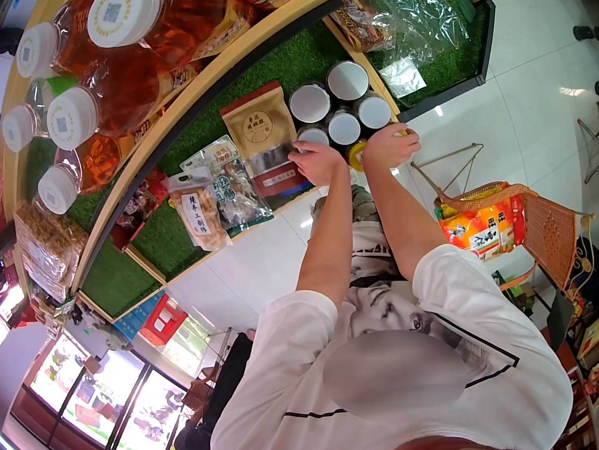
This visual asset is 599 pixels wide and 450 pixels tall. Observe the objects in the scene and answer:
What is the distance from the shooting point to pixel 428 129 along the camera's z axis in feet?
3.959

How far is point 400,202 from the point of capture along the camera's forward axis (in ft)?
1.217

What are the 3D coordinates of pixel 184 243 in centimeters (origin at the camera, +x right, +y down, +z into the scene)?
(-47.7, 7.5, 95.2)

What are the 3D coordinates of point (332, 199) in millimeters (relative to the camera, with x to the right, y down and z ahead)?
(60, -46, 448)

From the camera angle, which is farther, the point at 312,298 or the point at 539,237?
the point at 539,237

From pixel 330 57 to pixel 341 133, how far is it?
0.239 m

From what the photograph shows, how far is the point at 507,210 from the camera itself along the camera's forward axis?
756mm

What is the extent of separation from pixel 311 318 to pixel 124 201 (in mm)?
416

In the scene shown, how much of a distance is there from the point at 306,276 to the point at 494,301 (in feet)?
0.846

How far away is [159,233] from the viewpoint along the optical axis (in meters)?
0.915

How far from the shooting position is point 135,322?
1651mm

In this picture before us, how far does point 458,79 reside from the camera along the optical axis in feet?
1.803

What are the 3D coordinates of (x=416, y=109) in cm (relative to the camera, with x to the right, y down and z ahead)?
(32.2, -32.3, 57.9)

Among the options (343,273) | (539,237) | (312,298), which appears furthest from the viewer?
(539,237)

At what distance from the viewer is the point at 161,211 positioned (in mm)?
856

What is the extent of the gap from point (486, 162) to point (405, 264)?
126.4 cm

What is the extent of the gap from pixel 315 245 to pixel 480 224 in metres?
0.827

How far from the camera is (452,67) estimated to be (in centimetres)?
54.6

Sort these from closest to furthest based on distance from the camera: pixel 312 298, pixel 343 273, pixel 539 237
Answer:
pixel 312 298
pixel 343 273
pixel 539 237

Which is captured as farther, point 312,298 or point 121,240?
point 121,240

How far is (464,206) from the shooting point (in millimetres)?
743

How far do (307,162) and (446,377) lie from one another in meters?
0.481
